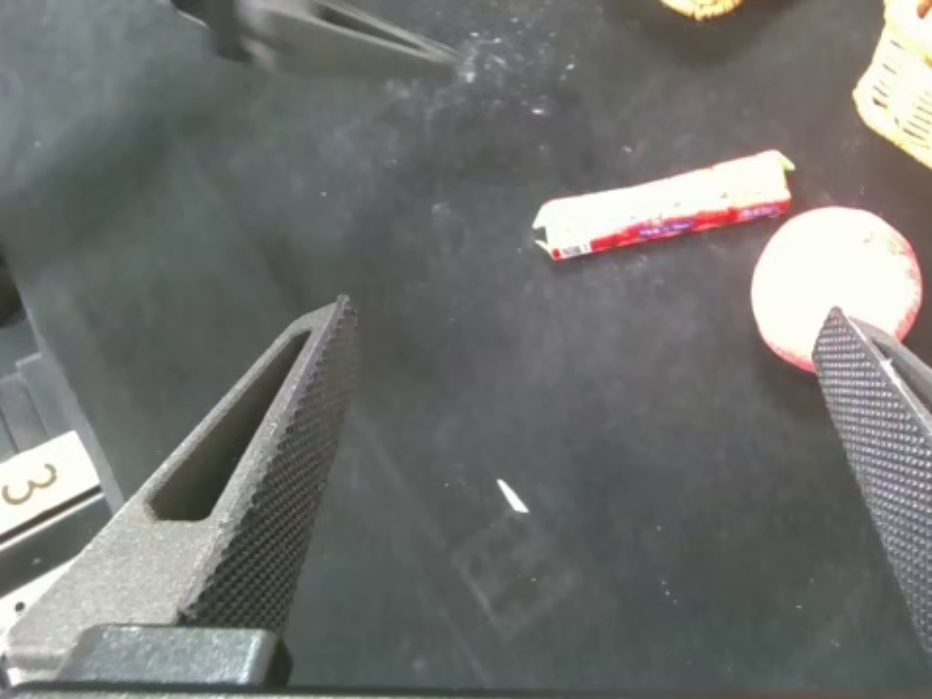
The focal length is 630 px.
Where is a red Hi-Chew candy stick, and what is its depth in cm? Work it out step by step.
Position in the image: (731, 193)
Edge pixels: (546, 235), (785, 181)
Size in the image = √((785 − 546)² + (235 − 181)²) = 245 px
Actual size ≈ 12.6 cm
Depth = focal length × actual size ÷ size in the image = 630 × 12.6 ÷ 245 = 32.4 cm
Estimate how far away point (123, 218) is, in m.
0.450
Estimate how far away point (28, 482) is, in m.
0.432
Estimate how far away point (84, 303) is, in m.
0.435
